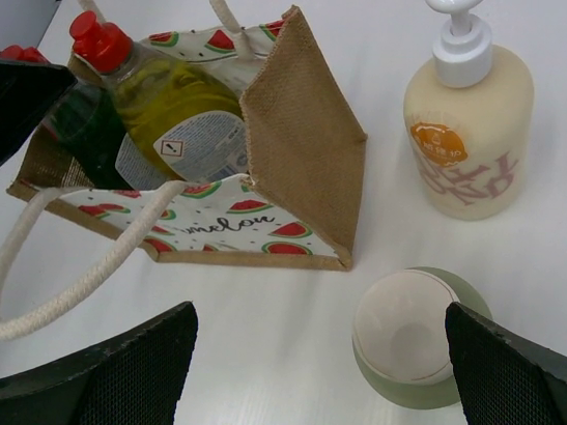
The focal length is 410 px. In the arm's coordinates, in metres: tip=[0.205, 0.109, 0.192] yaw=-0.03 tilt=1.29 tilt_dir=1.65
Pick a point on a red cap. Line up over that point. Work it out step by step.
Red cap: pixel (100, 44)
Spot straight below the gripper: (346, 325)
Error right in the picture ≈ -0.140 m
Error up in the picture ≈ 0.174 m
Picture right, in the arm's axes = (cos(yaw), sin(yaw)) = (cos(-0.03), sin(-0.03)) = (1.000, -0.030)
Picture up, in the arm's axes = (-sin(yaw), cos(yaw)) = (0.030, 1.000)
Move = error right * picture right + error up * picture up = -0.140 * (1.000, -0.030) + 0.174 * (0.030, 1.000) = (-0.135, 0.178) m
Goal = tip + move = (0.205, 0.109) + (-0.135, 0.178) = (0.070, 0.287) m
Distance to move = sqrt((-0.135)^2 + 0.178^2) = 0.223 m
Lined up already (within 0.02 m)? 0.223 >= 0.02, so no
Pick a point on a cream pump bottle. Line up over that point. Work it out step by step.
Cream pump bottle: pixel (469, 98)
Spot straight below the gripper: (346, 325)
Error right in the picture ≈ 0.066 m
Error up in the picture ≈ 0.123 m
Picture right, in the arm's axes = (cos(yaw), sin(yaw)) = (cos(-0.03), sin(-0.03)) = (1.000, -0.030)
Picture up, in the arm's axes = (-sin(yaw), cos(yaw)) = (0.030, 1.000)
Move = error right * picture right + error up * picture up = 0.066 * (1.000, -0.030) + 0.123 * (0.030, 1.000) = (0.070, 0.121) m
Goal = tip + move = (0.205, 0.109) + (0.070, 0.121) = (0.275, 0.230) m
Distance to move = sqrt(0.070^2 + 0.121^2) = 0.140 m
Lined up already (within 0.02 m)? 0.140 >= 0.02, so no
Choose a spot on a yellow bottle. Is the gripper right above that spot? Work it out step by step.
Yellow bottle: pixel (180, 114)
Spot straight below the gripper: (346, 325)
Error right in the picture ≈ -0.131 m
Error up in the picture ≈ 0.171 m
Picture right, in the arm's axes = (cos(yaw), sin(yaw)) = (cos(-0.03), sin(-0.03)) = (1.000, -0.030)
Picture up, in the arm's axes = (-sin(yaw), cos(yaw)) = (0.030, 1.000)
Move = error right * picture right + error up * picture up = -0.131 * (1.000, -0.030) + 0.171 * (0.030, 1.000) = (-0.126, 0.175) m
Goal = tip + move = (0.205, 0.109) + (-0.126, 0.175) = (0.079, 0.284) m
Distance to move = sqrt((-0.126)^2 + 0.175^2) = 0.216 m
Lined up (within 0.02 m)? 0.216 >= 0.02, so no
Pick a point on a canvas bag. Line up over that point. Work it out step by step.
Canvas bag: pixel (299, 197)
Spot straight below the gripper: (346, 325)
Error right in the picture ≈ -0.047 m
Error up in the picture ≈ 0.100 m
Picture right, in the arm's axes = (cos(yaw), sin(yaw)) = (cos(-0.03), sin(-0.03)) = (1.000, -0.030)
Picture up, in the arm's axes = (-sin(yaw), cos(yaw)) = (0.030, 1.000)
Move = error right * picture right + error up * picture up = -0.047 * (1.000, -0.030) + 0.100 * (0.030, 1.000) = (-0.044, 0.101) m
Goal = tip + move = (0.205, 0.109) + (-0.044, 0.101) = (0.161, 0.210) m
Distance to move = sqrt((-0.044)^2 + 0.101^2) = 0.110 m
Lined up already (within 0.02 m)? 0.110 >= 0.02, so no
